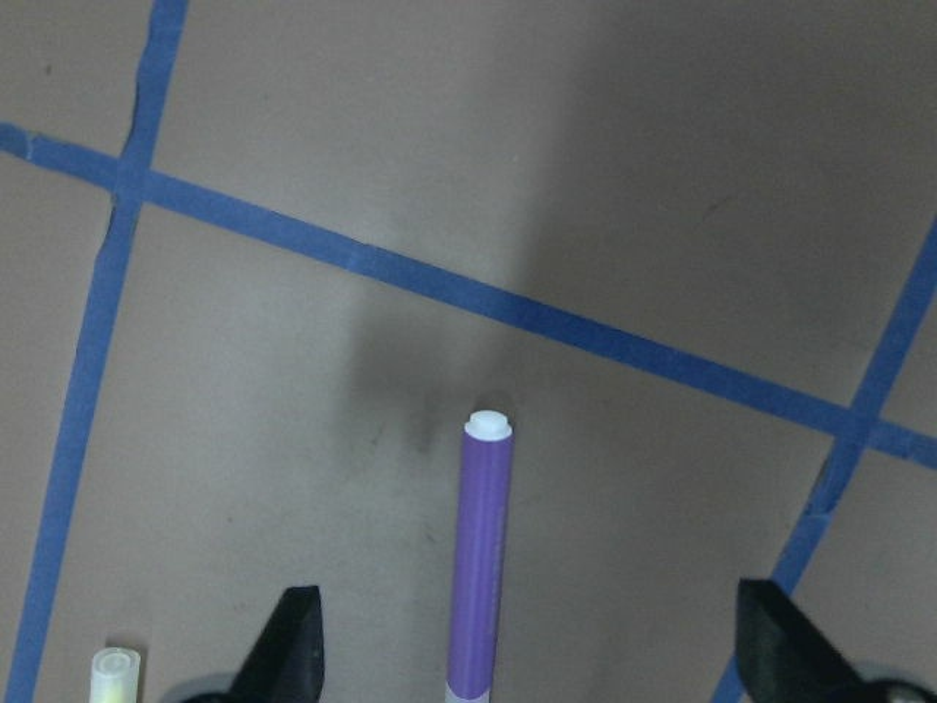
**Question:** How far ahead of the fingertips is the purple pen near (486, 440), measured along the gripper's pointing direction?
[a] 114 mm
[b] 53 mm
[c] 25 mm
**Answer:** [b]

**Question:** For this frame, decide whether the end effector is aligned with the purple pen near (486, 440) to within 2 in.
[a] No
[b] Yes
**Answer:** [b]

